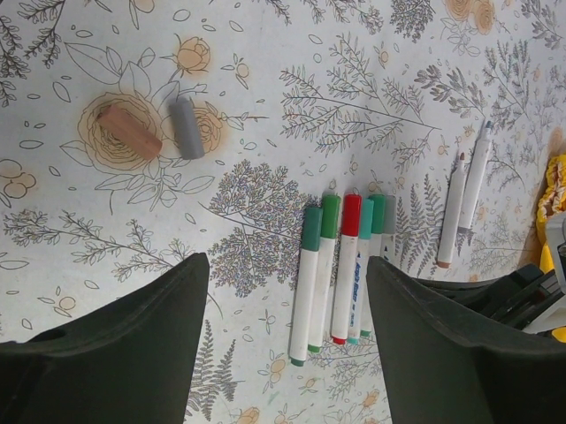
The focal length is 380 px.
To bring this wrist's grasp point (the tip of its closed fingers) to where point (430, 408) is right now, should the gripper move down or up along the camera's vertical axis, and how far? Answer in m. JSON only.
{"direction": "down", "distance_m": 0.023}

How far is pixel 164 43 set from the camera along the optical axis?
19.6 cm

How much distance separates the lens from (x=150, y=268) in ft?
0.714

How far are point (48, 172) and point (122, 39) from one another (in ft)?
0.240

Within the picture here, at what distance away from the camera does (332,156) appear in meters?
0.272

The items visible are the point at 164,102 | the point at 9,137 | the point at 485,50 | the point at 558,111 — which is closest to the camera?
the point at 9,137

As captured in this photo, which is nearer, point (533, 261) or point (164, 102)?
point (164, 102)

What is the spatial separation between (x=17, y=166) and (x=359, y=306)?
246mm

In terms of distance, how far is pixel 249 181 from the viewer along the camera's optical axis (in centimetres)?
24.0

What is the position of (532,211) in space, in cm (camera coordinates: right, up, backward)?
(31.3, 0.1, -46.2)

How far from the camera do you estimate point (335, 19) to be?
0.248 metres

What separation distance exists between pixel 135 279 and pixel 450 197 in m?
0.286

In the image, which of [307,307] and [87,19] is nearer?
[87,19]

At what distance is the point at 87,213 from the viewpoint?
19.4 centimetres

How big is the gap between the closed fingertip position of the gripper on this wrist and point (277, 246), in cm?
11.3

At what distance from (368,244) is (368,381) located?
0.479 feet

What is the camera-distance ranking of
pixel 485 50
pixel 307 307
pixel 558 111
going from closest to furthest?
pixel 307 307, pixel 485 50, pixel 558 111

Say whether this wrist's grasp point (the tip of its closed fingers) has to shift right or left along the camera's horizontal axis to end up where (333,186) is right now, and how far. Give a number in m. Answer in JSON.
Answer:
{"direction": "right", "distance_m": 0.034}

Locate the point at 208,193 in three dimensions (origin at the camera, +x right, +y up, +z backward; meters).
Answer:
(-0.044, 0.011, -0.227)

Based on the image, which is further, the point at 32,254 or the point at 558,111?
the point at 558,111

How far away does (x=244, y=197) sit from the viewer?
240mm

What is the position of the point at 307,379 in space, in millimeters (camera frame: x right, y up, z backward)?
(20, -137, -307)

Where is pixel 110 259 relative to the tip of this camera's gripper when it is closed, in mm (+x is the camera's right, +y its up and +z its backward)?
(-95, -5, -56)

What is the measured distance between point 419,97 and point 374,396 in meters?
0.280

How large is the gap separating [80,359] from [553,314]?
0.227 meters

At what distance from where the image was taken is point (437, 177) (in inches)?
13.51

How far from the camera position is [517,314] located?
0.212 m
